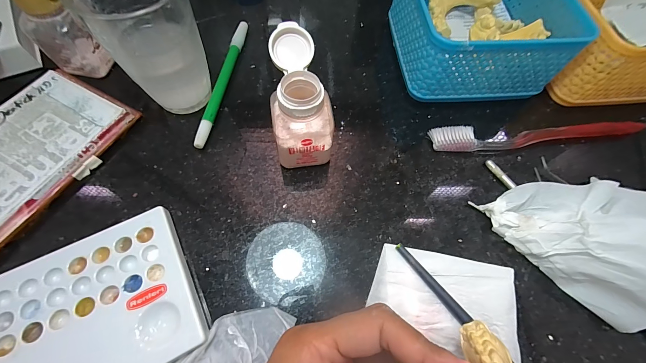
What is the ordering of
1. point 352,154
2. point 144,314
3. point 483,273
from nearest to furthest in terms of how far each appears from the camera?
point 144,314 → point 483,273 → point 352,154

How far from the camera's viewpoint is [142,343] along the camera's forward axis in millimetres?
159

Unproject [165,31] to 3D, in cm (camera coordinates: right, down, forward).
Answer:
(-10.0, -9.5, 17.7)

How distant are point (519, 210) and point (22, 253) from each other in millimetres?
346

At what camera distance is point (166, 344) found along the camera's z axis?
6.27 inches

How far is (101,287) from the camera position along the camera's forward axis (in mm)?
170

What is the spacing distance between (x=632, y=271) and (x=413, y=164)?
13.9 centimetres

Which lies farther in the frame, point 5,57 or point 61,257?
point 5,57

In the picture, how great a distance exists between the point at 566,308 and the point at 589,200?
73mm

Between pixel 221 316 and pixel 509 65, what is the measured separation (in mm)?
278

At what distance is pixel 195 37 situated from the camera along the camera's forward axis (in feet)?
0.669

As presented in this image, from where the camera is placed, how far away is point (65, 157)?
0.202 meters

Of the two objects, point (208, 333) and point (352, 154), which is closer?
point (208, 333)

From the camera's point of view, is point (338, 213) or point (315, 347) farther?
point (338, 213)

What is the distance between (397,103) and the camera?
0.255 metres

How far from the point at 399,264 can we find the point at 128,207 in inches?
7.74

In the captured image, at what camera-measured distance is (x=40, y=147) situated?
20.3 cm

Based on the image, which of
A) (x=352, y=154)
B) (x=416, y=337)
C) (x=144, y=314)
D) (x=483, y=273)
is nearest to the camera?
(x=416, y=337)

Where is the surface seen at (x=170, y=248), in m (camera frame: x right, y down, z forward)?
(-0.099, 0.043, 0.180)

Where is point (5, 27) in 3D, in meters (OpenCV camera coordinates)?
(-0.266, -0.129, 0.234)

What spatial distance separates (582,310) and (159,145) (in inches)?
12.83

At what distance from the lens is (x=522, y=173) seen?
0.228 metres

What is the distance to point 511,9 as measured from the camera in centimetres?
28.7
